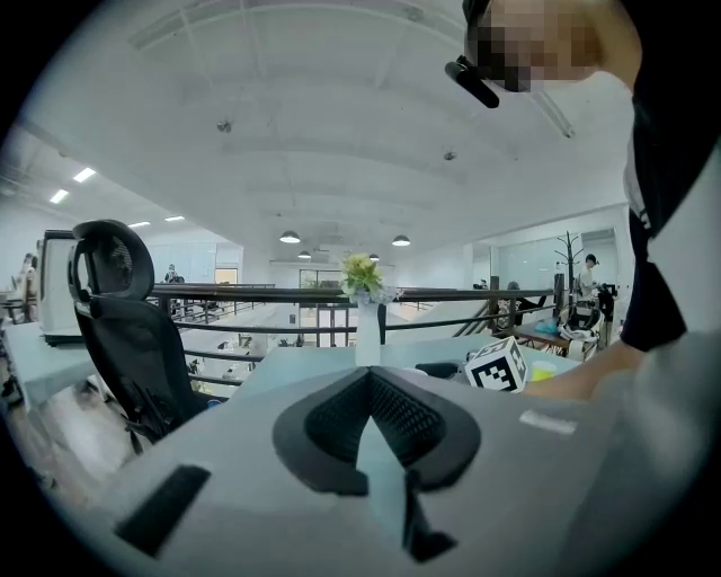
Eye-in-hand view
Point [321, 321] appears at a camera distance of 781.6 cm.
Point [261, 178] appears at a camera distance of 322.9 cm.
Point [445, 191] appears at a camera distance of 393.1 cm.
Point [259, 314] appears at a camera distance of 491.6 cm.
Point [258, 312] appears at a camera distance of 497.7 cm.
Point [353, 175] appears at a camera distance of 355.1 cm.
